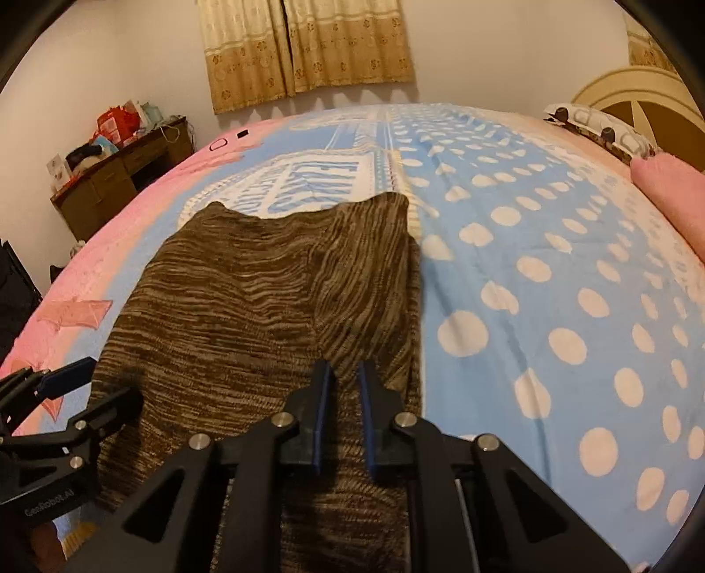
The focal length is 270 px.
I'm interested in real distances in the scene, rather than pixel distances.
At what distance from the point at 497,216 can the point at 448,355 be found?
0.567 feet

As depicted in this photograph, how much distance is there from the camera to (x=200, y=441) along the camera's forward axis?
63 millimetres

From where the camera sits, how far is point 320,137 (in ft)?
1.766

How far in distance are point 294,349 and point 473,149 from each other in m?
0.462

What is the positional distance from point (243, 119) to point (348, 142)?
6.329 feet

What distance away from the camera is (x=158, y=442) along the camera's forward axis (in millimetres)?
101

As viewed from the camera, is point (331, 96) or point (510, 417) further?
point (331, 96)

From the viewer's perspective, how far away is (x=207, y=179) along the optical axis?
1.506 ft

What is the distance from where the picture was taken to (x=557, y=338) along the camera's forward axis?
0.131 m

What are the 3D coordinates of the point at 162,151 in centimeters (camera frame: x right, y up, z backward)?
(-139.1, 115.2, -150.2)

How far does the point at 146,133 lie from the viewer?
4.358 feet

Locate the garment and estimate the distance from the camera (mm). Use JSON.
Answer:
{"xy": [264, 300], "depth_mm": 152}

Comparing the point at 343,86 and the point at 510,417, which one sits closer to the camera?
the point at 510,417

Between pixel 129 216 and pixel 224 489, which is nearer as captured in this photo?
pixel 224 489

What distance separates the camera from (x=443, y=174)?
30.6 centimetres

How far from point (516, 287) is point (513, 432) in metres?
0.105

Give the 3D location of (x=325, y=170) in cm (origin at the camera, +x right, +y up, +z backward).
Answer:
(-2.5, 18.9, -36.0)

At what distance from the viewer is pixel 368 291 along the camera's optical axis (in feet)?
0.463
